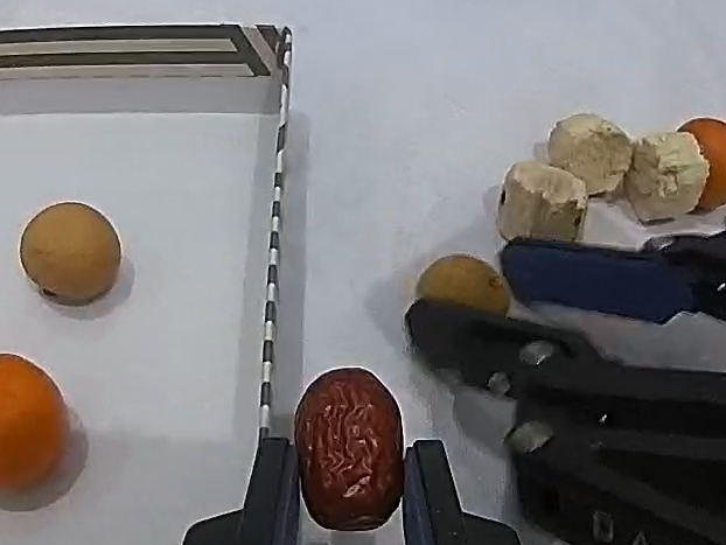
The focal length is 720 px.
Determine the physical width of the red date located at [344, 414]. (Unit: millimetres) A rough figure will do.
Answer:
I'd put it at 17 mm.
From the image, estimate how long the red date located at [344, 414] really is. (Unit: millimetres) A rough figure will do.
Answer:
Roughly 28 mm.
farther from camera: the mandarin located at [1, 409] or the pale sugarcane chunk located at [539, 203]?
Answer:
The pale sugarcane chunk sits farther back.
